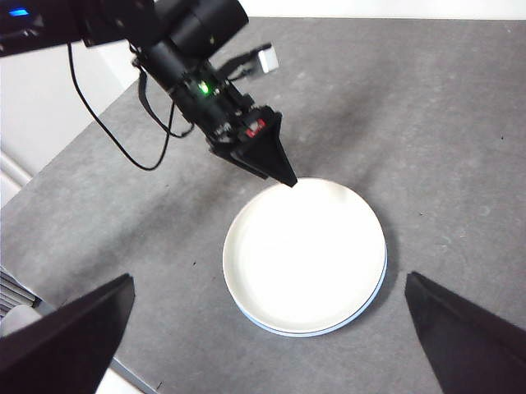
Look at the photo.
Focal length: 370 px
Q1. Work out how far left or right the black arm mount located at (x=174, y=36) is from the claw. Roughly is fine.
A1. Close to 8 cm to the left.

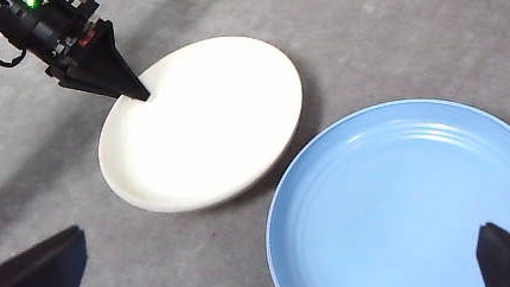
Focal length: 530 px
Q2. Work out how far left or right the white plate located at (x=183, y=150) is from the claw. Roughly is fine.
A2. Close to 9 cm to the left.

